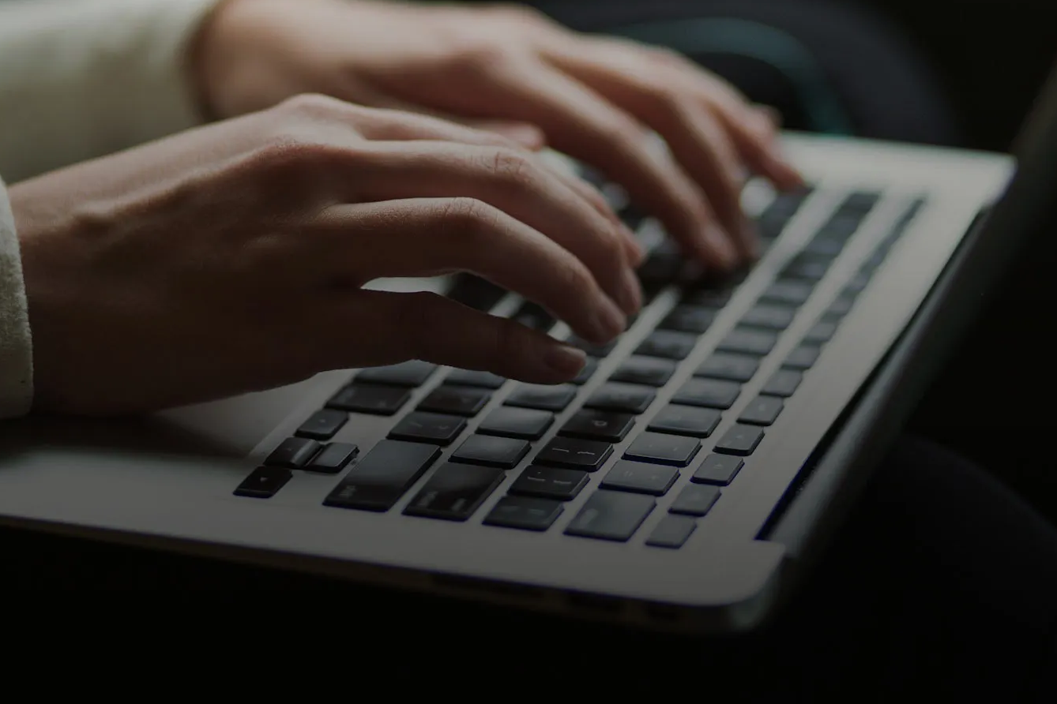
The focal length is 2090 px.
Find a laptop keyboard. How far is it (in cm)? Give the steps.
Location: (594, 415)
Opposite edges: (242, 494), (922, 203)
Apparent size = √((922 − 242)² + (494 − 203)²) = 740 px
Real size ≈ 19.3 cm
Depth = focal length × real size ÷ apparent size = 2090 × 19.3 ÷ 740 = 54.5 cm
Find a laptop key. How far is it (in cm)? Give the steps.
Location: (383, 476)
Opposite edges: (330, 506), (434, 447)
Apparent size = √((434 − 330)² + (506 − 447)²) = 120 px
Real size ≈ 3.0 cm
Depth = focal length × real size ÷ apparent size = 2090 × 3.0 ÷ 120 = 52.2 cm
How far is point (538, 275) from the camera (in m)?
0.550
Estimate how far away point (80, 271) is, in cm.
55.2
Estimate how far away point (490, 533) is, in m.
0.496
